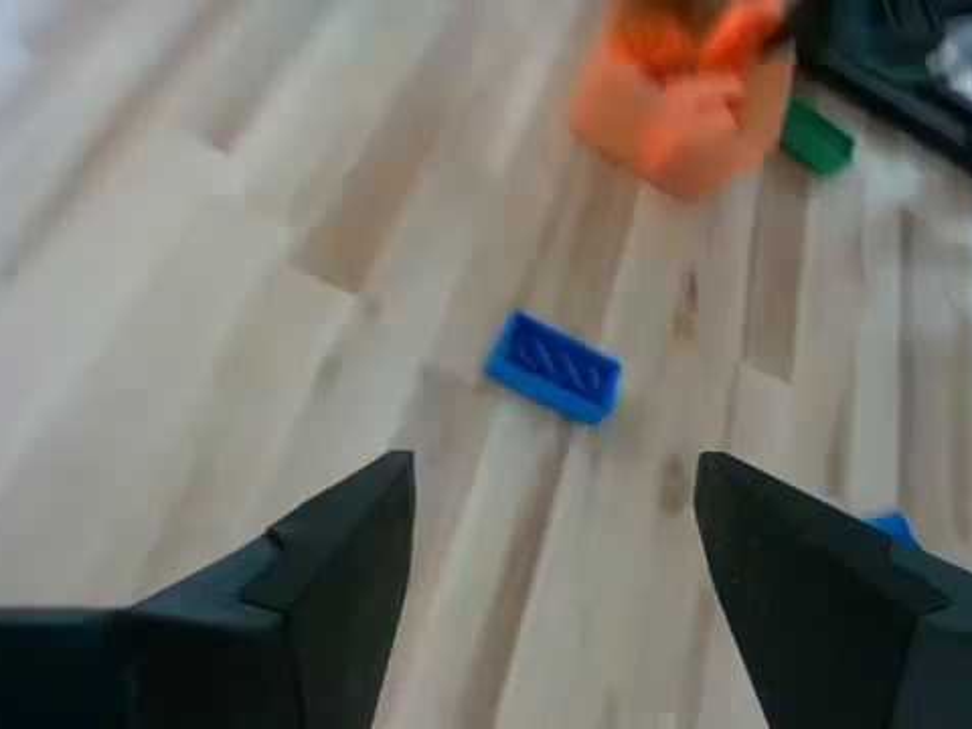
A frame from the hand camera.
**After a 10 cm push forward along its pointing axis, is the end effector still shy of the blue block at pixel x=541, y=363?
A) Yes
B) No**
A

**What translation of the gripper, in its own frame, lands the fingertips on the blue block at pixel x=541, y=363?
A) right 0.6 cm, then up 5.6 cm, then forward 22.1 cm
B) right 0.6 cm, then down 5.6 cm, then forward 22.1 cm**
B

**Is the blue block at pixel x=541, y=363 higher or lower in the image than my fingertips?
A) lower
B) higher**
B

